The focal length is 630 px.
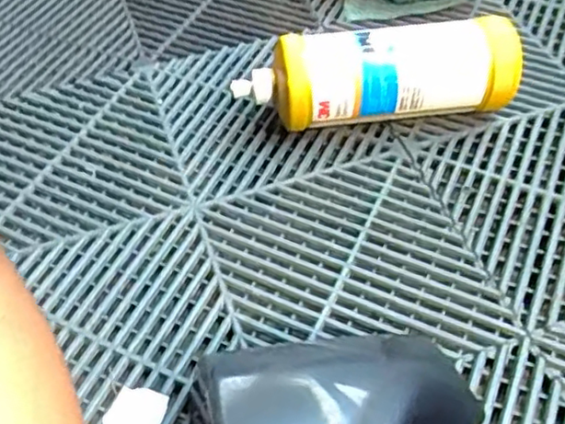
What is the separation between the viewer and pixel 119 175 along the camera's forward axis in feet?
1.82

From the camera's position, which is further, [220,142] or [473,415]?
[220,142]

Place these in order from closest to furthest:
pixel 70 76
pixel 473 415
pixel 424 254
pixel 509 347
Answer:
1. pixel 473 415
2. pixel 509 347
3. pixel 424 254
4. pixel 70 76

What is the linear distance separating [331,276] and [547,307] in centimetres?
16.4

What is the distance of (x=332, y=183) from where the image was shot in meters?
0.55

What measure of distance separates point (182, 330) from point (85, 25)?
1.350ft

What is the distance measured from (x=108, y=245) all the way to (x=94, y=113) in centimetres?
15.9

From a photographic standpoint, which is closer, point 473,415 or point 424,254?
point 473,415

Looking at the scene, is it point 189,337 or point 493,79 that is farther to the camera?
point 493,79

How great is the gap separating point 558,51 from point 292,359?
473 millimetres

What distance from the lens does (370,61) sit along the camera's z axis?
0.56m

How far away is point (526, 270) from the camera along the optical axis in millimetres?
505

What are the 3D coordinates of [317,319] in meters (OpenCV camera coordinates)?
(0.026, 0.080, 0.472)

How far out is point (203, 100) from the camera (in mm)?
622

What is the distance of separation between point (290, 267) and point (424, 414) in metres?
0.17

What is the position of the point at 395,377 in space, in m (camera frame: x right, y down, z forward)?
(0.069, 0.102, 0.390)

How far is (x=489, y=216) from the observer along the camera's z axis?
0.54 meters

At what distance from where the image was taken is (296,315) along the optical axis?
47.4 centimetres

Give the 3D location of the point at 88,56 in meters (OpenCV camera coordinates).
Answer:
(-0.207, -0.166, 0.670)

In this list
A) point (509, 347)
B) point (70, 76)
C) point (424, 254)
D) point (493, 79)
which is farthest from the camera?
point (70, 76)

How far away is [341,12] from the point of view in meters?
0.71

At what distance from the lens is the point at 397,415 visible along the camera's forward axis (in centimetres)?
37.0

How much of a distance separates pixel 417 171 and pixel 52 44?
1.374 feet
